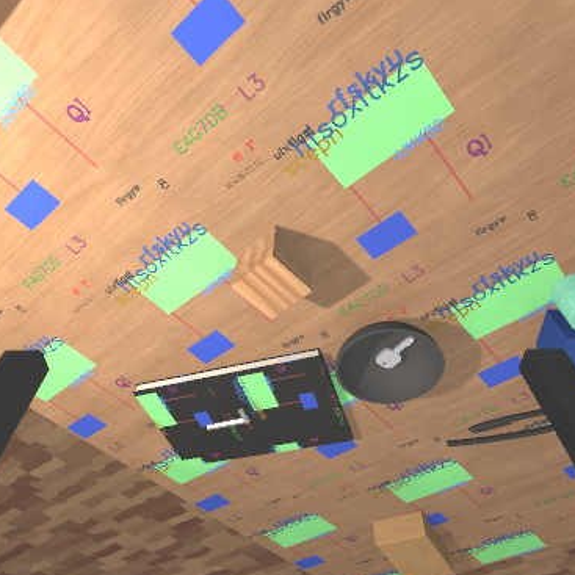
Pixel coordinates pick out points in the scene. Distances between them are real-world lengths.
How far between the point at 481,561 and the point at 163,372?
54.7cm

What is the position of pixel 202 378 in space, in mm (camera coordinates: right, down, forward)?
(-83, 87, 454)

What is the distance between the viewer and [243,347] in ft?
1.443

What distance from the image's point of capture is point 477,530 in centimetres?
63.7

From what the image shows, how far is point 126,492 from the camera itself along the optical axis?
6.793 feet

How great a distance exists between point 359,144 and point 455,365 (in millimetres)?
247

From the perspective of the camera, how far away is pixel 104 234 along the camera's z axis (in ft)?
1.194

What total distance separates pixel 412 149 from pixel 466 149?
0.122 feet

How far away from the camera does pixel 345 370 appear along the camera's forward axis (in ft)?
1.413

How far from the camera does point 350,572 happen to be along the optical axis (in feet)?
2.383

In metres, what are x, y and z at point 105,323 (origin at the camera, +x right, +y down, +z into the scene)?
(-0.171, 0.033, 0.426)

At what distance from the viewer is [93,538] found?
233.9 cm

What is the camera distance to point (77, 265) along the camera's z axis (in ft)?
1.263
